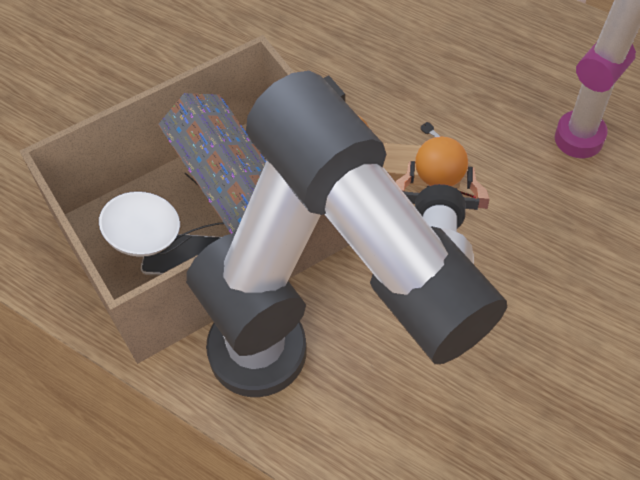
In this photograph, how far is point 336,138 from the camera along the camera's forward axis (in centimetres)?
91.9

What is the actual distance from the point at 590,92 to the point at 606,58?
77 mm

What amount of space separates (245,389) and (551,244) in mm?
513

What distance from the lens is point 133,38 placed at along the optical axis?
63.74 inches

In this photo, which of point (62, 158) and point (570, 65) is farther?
point (570, 65)

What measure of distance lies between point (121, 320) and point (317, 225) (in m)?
0.302

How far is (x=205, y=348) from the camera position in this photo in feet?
4.259

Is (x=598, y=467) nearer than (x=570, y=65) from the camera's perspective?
Yes

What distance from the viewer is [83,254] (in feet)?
3.895

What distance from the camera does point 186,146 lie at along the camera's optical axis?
4.103ft

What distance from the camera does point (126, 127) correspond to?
1.352 metres

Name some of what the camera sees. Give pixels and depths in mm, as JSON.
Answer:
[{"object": "box", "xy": [215, 153], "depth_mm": 1224}]

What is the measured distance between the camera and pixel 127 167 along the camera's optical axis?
142.1 centimetres

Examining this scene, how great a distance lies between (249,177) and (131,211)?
221 millimetres

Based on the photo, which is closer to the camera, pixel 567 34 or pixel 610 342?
pixel 610 342

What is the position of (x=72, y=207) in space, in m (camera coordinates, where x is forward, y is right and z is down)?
(1.419, -0.388, -0.051)

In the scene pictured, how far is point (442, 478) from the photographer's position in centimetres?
119.1

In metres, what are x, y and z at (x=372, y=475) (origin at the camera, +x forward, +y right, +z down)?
(1.196, 0.069, 0.311)
